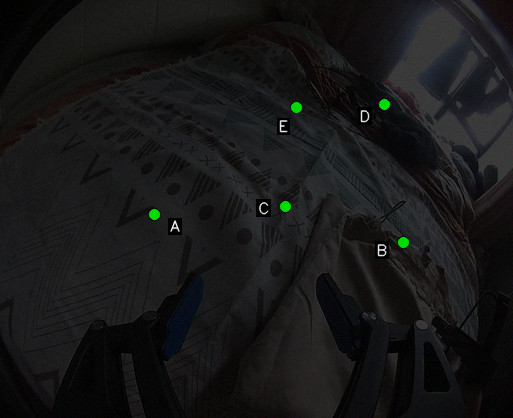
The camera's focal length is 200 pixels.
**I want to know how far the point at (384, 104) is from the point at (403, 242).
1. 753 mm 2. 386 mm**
1.

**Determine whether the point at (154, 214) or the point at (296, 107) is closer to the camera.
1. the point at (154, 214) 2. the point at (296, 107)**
1.

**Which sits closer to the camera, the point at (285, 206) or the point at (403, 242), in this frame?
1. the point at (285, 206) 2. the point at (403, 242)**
1.

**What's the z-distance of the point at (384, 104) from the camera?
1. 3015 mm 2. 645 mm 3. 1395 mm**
2.

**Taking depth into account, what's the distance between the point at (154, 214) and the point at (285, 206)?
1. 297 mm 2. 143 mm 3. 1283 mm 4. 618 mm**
2.

